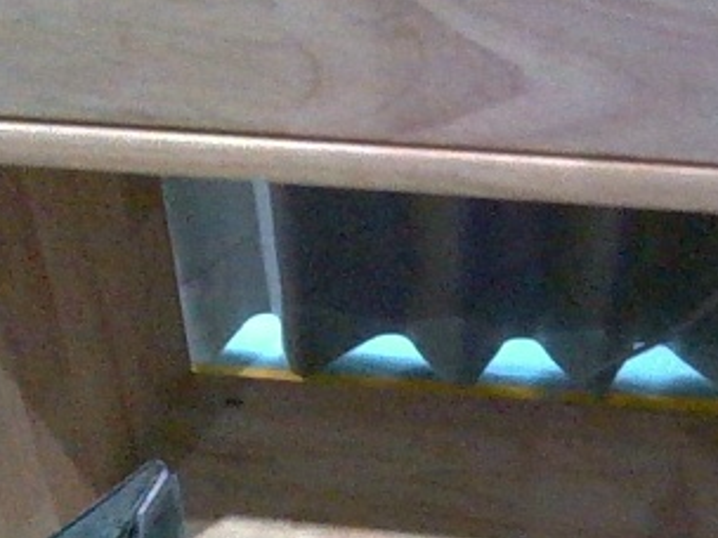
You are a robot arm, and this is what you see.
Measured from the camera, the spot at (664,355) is 861 mm away.
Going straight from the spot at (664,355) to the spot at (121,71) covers 628 mm.
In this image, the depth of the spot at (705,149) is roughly 351 mm.
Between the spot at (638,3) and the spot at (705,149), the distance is 63 mm.
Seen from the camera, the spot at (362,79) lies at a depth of 367 mm.
